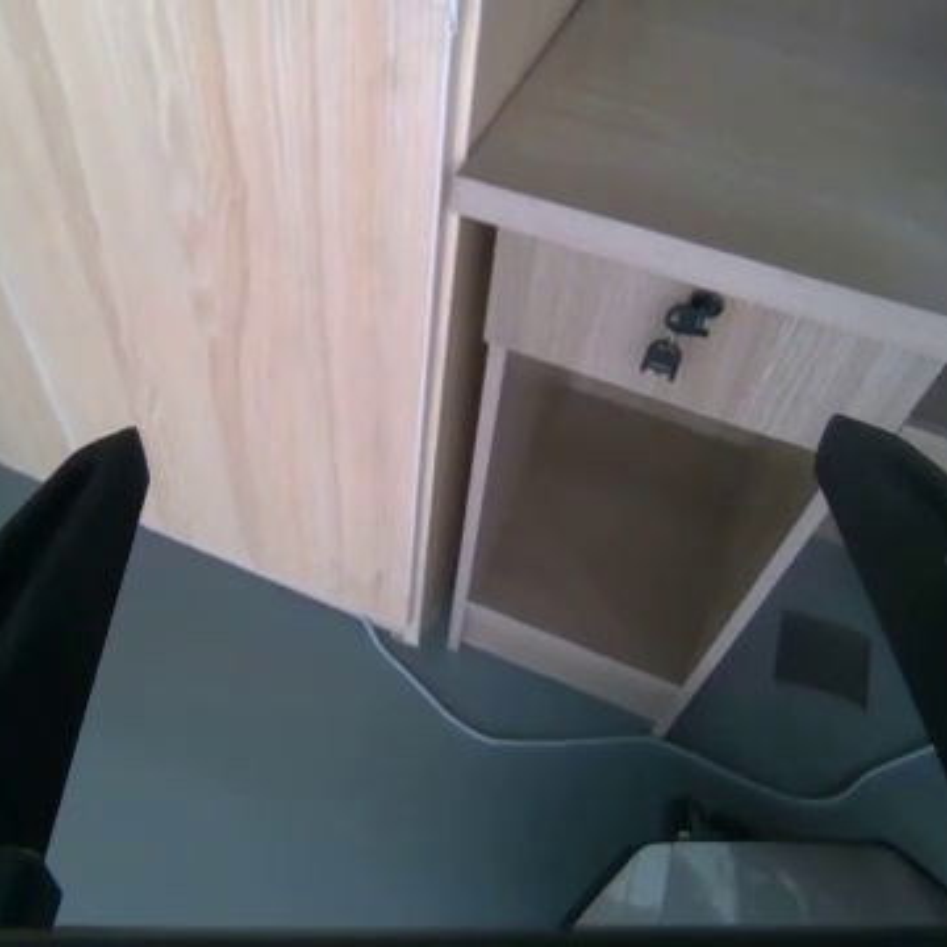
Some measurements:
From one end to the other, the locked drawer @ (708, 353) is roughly 11.4 inches.
